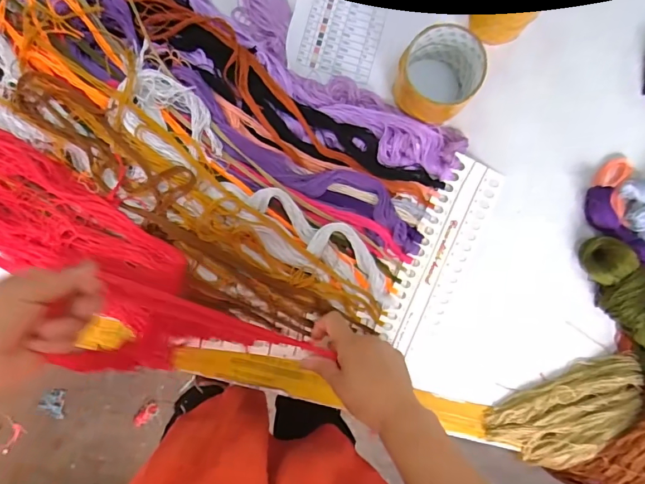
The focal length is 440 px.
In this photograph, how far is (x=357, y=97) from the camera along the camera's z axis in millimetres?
509

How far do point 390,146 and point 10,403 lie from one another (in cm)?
124.3

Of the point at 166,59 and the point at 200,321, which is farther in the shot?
the point at 200,321

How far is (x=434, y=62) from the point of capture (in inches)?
20.94

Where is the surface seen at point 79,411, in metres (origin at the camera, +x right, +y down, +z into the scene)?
(-0.653, 0.456, 1.187)

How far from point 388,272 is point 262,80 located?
0.840ft

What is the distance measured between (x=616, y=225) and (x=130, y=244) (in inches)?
21.37

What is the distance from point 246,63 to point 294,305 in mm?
272

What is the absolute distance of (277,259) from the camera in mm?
497

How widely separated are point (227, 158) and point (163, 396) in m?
0.91

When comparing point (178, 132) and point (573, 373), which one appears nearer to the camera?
point (178, 132)

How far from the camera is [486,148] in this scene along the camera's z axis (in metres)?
0.52

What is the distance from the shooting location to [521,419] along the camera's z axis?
1.679 ft

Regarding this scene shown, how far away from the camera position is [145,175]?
46.9 centimetres

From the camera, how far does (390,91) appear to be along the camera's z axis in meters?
0.52

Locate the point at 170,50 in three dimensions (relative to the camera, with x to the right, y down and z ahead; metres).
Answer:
(-0.158, -0.200, 0.460)

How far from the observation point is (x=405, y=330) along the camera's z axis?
521mm

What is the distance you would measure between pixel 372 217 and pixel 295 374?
0.21 m

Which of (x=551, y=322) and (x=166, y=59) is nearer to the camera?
(x=166, y=59)

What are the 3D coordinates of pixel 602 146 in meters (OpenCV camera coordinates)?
(0.335, -0.114, 0.527)

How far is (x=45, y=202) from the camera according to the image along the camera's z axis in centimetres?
47.6
